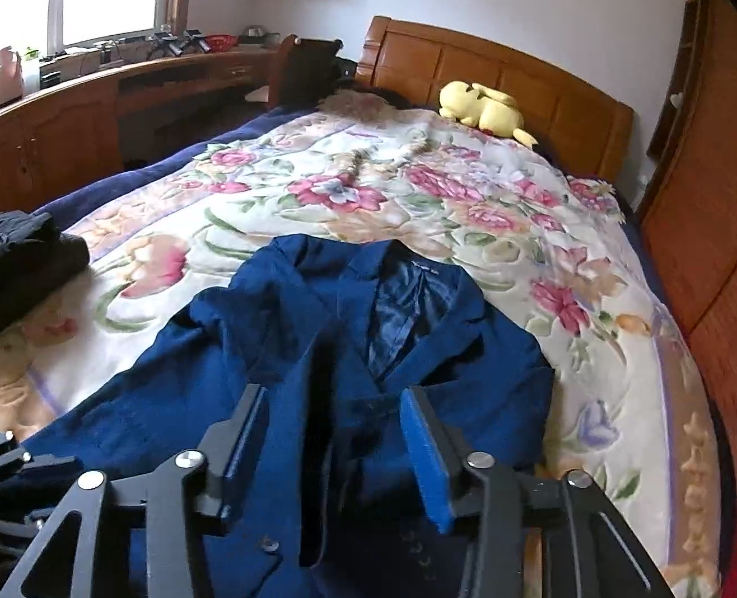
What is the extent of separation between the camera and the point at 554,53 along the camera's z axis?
119.8 cm

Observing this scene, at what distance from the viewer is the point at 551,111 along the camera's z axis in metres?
1.313

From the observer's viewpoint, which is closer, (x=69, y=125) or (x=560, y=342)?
(x=560, y=342)

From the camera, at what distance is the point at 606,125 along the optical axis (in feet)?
4.067

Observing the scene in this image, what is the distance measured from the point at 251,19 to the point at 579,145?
6.586ft

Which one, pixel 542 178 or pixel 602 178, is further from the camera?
pixel 602 178

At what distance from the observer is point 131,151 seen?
41.33 inches

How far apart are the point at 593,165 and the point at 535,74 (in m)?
0.516

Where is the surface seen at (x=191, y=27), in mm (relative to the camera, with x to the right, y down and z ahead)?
(-906, -1491, 1258)

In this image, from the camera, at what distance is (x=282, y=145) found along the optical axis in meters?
0.855

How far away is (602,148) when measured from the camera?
4.237 feet

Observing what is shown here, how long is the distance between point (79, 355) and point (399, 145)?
1.015 metres

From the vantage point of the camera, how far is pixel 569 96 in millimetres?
1254

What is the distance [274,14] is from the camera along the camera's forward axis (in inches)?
59.50

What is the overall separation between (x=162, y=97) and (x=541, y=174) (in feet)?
4.908

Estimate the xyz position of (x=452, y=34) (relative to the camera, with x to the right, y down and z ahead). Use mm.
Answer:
(445, -1300, 1311)

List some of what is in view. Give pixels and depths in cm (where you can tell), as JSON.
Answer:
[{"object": "wooden headboard", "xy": [505, 71], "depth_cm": 131.1}, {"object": "desk", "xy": [57, 110]}, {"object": "jacket", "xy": [292, 349]}, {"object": "yellow plush toy", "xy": [482, 104], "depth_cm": 126.5}]

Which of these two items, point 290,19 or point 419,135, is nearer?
point 419,135
